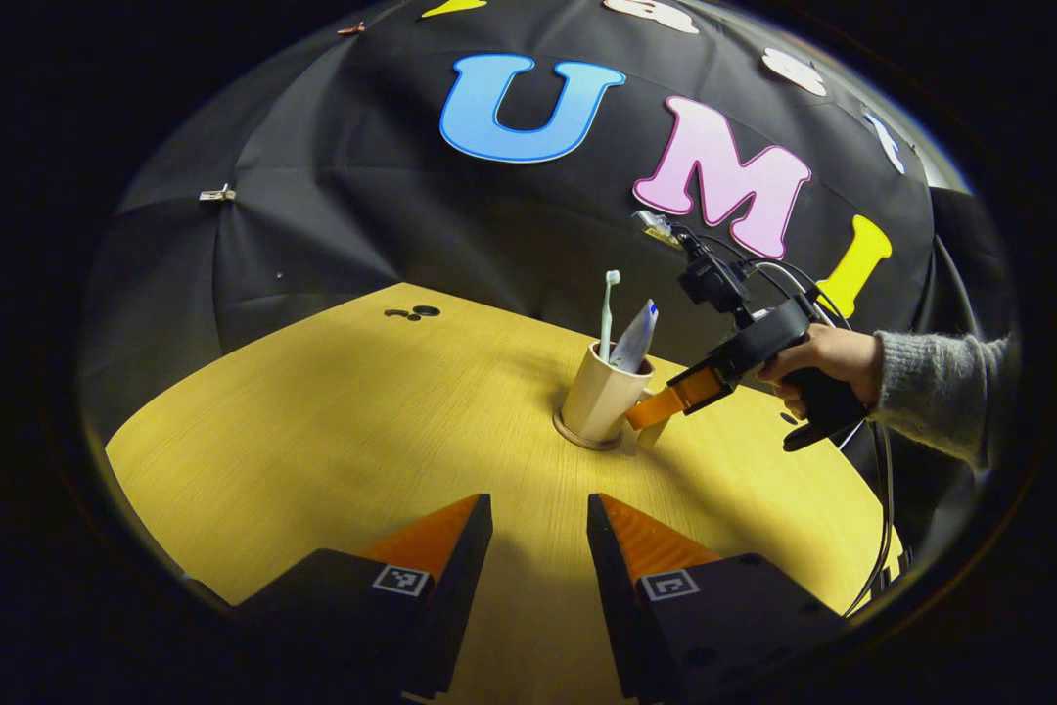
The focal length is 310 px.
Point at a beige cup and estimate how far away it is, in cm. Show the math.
Pixel: (606, 390)
Edge pixels: (573, 382), (628, 410)
Apparent size = √((628 - 573)² + (410 - 382)²) = 62 px
True size ≈ 7.1 cm
Distance = focal length × true size / apparent size = 310 × 7.1 / 62 = 35.5 cm
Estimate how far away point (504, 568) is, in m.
0.17
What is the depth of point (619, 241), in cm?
55.3
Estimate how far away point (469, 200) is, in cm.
53.4
